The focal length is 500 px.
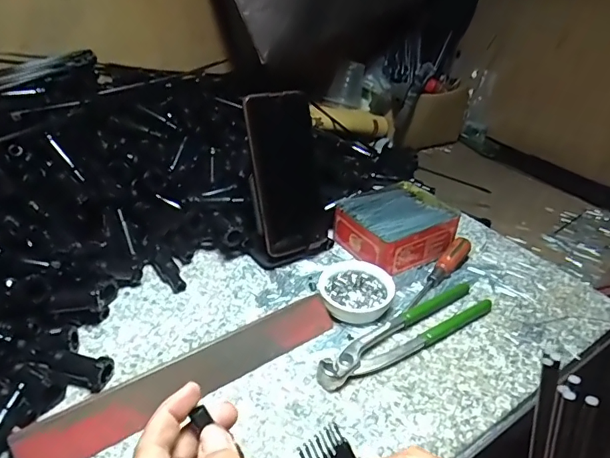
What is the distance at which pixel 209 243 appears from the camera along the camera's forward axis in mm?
579

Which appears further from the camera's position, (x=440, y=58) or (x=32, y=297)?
(x=440, y=58)

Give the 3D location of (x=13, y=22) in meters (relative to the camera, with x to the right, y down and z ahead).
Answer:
(-0.339, -0.240, 0.597)

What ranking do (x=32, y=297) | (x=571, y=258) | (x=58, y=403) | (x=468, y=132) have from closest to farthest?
(x=58, y=403) → (x=32, y=297) → (x=571, y=258) → (x=468, y=132)

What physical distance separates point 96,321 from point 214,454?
0.850 feet

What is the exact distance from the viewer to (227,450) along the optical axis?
25.6cm

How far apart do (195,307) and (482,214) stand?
469mm

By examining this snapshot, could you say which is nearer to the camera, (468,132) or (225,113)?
(225,113)

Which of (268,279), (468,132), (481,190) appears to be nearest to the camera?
(268,279)

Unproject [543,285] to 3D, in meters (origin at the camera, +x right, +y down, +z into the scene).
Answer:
(0.267, 0.063, 0.542)

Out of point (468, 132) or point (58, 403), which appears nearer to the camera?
point (58, 403)

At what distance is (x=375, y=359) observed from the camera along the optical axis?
43.9cm

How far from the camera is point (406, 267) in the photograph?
551 millimetres

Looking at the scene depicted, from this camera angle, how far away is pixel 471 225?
644 mm

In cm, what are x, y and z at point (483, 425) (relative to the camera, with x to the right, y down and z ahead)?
(14.2, 15.6, 38.7)

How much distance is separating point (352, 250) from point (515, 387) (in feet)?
0.746

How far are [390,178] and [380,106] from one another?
0.566ft

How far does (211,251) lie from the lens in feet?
1.888

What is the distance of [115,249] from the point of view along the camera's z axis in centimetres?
51.7

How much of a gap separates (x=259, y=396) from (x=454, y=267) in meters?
0.262

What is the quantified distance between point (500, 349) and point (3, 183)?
50.5 centimetres

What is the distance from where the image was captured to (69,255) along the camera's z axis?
1.552 ft

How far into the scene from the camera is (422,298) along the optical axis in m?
0.515
